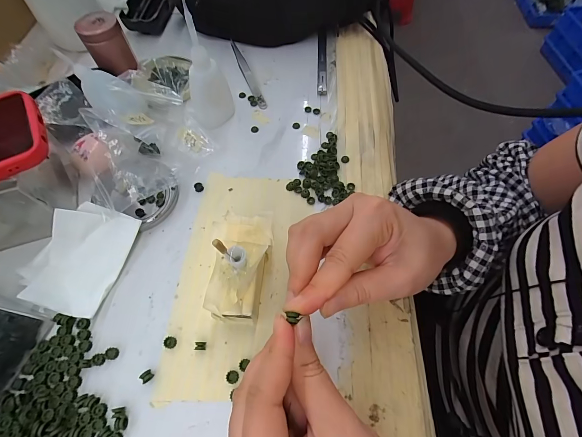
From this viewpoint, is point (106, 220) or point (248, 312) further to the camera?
point (106, 220)

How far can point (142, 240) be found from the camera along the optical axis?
276mm

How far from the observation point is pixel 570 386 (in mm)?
173

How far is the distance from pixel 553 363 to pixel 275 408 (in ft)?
0.583

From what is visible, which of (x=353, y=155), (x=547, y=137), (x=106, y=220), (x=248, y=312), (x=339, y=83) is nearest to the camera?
(x=248, y=312)

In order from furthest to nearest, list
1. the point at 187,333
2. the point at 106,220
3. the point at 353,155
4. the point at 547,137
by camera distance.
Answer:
the point at 547,137 → the point at 353,155 → the point at 106,220 → the point at 187,333

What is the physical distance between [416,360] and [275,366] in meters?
0.136

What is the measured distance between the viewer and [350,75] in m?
0.366

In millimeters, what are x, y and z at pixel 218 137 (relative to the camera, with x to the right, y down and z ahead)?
(-78, -88, 327)

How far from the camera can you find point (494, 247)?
22.7 cm

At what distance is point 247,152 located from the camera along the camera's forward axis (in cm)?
32.5

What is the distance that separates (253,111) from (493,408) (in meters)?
0.372

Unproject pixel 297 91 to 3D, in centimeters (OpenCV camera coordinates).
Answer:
(0.9, -15.4, 36.4)

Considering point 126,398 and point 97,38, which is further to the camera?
point 97,38

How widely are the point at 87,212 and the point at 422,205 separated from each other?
0.296 meters

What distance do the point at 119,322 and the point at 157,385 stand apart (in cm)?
6.0

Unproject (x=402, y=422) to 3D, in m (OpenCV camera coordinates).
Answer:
(0.078, 0.143, 0.210)

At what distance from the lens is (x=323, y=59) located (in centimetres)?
38.0

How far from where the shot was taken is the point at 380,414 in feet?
0.697

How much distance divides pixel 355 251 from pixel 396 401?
126 millimetres

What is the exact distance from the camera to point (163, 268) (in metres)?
0.264

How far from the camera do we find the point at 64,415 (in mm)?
207

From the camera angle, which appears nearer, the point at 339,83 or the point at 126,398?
the point at 126,398
